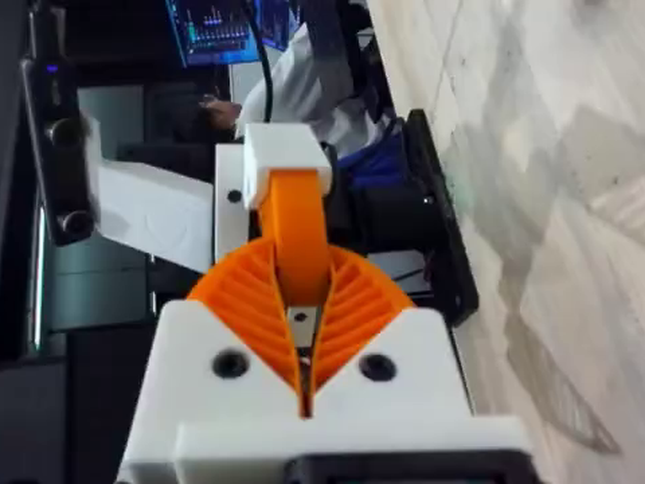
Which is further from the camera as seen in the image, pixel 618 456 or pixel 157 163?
pixel 157 163

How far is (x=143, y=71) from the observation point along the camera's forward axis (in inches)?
86.91

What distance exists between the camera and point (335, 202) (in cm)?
40.8

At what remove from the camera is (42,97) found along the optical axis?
0.28 meters

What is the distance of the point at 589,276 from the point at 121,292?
13.058 feet

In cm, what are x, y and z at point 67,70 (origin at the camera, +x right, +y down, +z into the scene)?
(-15.3, -10.3, 28.4)

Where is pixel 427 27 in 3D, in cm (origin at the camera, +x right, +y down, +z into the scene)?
(9.2, -18.8, 43.4)

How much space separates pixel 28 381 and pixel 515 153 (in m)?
2.39

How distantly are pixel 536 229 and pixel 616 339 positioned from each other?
81mm

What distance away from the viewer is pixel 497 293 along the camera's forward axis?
0.37 meters

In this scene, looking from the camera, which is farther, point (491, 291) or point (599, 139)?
point (491, 291)

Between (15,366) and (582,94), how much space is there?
2478 mm

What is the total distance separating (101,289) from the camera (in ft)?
12.43

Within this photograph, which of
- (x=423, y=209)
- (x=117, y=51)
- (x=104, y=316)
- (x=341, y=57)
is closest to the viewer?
(x=423, y=209)

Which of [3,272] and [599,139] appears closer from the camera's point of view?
[599,139]

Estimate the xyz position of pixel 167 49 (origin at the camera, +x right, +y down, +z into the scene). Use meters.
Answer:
(-0.697, -0.868, 2.155)

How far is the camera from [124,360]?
1.90 m

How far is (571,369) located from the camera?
29.0cm

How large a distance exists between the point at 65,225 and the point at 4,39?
8.155ft

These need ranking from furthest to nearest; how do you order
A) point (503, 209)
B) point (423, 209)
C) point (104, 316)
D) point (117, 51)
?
point (104, 316) → point (117, 51) → point (423, 209) → point (503, 209)

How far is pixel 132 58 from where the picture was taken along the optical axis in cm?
211.5

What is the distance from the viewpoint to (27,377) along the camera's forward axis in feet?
6.93

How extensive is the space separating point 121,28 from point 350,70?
173.9 cm
